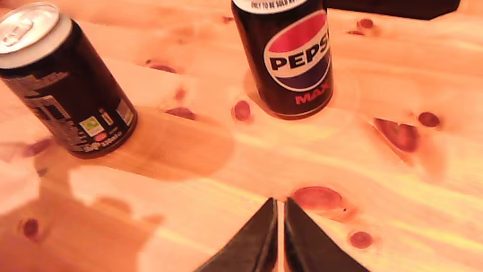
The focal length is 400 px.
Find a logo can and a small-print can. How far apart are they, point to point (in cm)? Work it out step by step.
Logo can: pixel (280, 34), depth: about 26.3 cm
Small-print can: pixel (56, 77), depth: about 27.9 cm
Offset across the image: about 15.5 cm
Depth offset = 27.9 - 26.3 = 1.6 cm
Total distance = sqrt(offset across the image^2 + depth offset^2) = sqrt(15.5^2 + 1.6^2) = 15.6 cm
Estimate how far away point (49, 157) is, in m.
0.354
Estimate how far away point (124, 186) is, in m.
0.318
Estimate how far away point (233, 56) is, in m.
0.396
